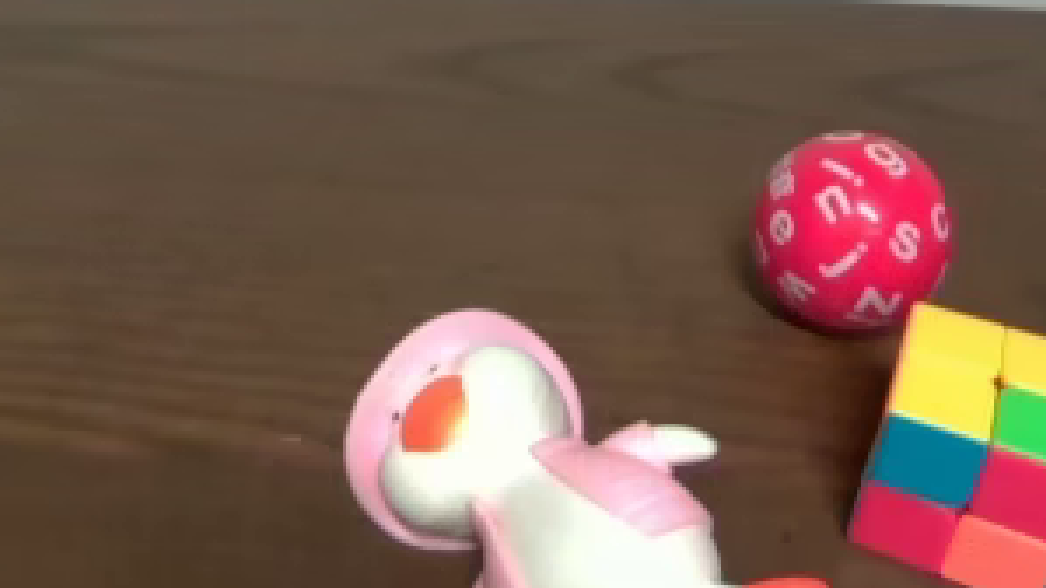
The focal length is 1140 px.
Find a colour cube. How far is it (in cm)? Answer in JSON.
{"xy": [974, 495], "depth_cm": 27.8}
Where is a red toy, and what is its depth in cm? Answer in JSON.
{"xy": [851, 222], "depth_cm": 34.5}
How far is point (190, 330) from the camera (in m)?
0.366
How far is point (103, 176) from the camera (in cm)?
43.8
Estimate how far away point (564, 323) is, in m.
0.377
